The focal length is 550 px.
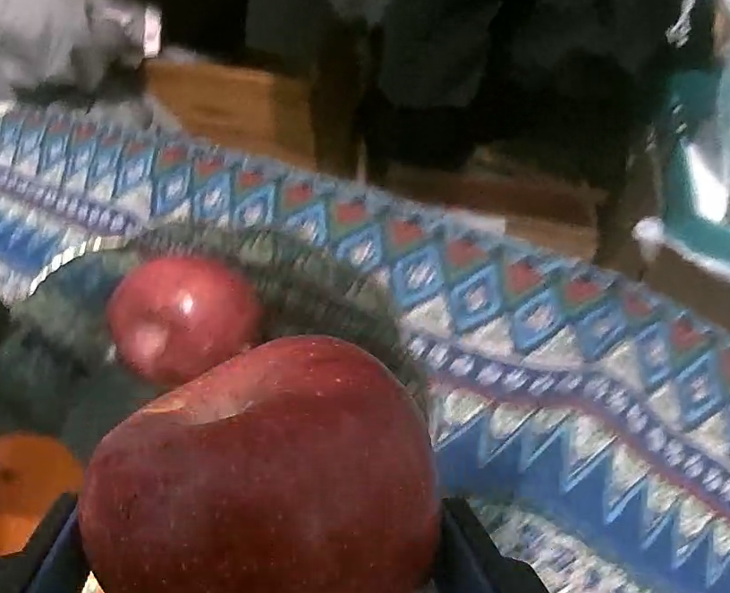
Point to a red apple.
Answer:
[261, 504]

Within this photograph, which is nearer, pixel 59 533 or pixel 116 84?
pixel 59 533

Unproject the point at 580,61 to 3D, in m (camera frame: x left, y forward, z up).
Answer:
(-0.230, 0.506, 0.244)

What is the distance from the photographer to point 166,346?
0.773 feet

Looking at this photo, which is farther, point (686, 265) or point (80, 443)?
point (686, 265)

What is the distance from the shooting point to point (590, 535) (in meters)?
0.202

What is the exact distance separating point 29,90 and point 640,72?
0.776 metres

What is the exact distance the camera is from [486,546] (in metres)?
0.094

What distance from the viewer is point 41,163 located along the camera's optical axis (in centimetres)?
39.8

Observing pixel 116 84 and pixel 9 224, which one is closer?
pixel 9 224

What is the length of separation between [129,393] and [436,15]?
40.6cm

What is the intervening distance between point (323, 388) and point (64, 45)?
76.4cm

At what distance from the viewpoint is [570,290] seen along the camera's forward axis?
0.288 meters

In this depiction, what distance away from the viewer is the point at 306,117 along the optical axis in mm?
770

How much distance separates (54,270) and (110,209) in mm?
97

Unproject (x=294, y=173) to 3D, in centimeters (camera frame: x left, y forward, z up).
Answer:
(4.3, 35.0, 8.0)

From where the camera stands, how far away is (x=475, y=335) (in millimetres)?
284

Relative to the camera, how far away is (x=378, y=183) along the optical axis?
0.846m
